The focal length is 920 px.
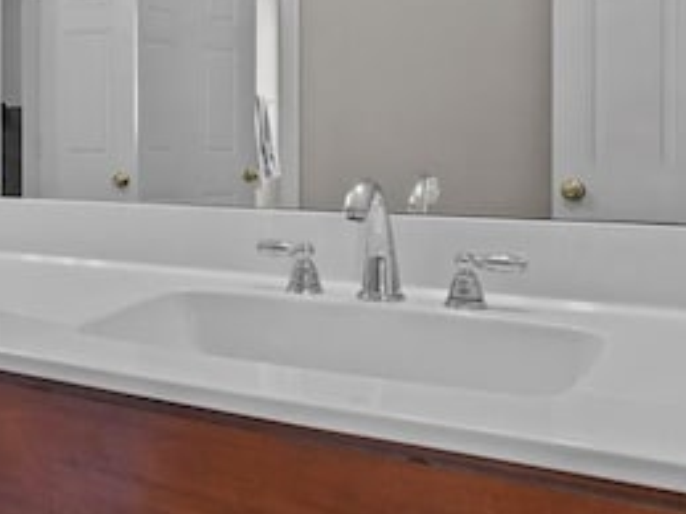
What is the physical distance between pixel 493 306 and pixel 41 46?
85cm

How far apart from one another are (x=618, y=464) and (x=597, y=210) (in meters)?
0.64

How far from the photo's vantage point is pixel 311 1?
128cm

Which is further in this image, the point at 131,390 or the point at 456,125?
the point at 456,125

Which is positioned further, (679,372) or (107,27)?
(107,27)

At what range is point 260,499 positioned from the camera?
69 cm

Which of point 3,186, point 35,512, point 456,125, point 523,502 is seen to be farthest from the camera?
point 3,186

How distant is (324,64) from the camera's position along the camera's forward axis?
1.29 m

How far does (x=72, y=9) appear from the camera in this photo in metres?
1.44

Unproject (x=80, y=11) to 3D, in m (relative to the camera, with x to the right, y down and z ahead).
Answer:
(-0.43, -0.41, 1.44)

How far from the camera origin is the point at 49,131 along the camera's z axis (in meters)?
1.47

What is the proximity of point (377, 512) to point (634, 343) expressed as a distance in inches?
17.1

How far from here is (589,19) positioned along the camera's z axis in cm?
117

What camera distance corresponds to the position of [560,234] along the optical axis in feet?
3.88

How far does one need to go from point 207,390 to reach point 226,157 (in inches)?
28.0

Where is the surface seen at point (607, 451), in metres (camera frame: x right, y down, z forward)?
(0.15, 0.11, 0.59)

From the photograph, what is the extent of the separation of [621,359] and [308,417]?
381mm

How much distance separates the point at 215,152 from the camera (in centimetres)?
136

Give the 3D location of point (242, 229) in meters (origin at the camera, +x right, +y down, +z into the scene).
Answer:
(-0.15, -0.04, 1.33)

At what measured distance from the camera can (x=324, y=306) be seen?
1118mm

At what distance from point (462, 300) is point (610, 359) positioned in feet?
0.73

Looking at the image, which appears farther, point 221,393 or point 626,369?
point 626,369

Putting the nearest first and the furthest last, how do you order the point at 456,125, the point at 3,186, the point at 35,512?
the point at 35,512 → the point at 456,125 → the point at 3,186
